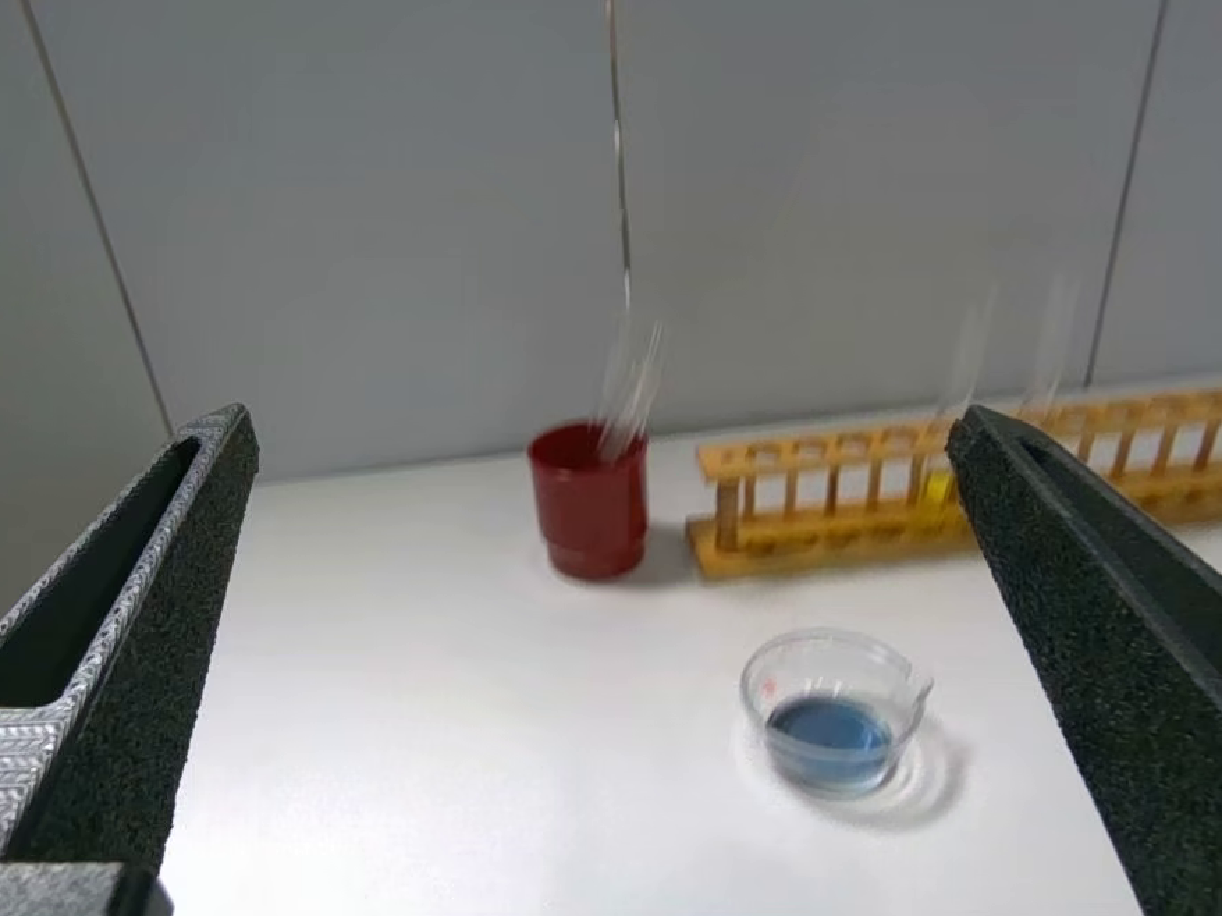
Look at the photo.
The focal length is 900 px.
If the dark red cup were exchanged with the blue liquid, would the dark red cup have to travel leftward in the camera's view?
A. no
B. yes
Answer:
A. no
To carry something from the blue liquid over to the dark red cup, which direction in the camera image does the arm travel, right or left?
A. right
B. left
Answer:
B. left
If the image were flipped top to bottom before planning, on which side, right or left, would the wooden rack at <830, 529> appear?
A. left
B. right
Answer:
B. right
